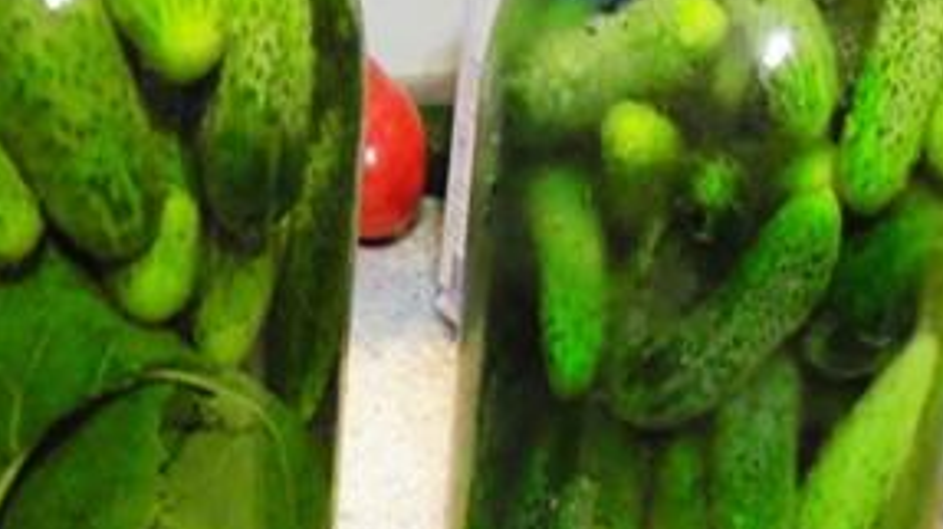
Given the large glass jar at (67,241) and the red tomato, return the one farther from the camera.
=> The red tomato is the farther one.
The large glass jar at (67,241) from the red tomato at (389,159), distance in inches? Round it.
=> About 13 in, straight-line.
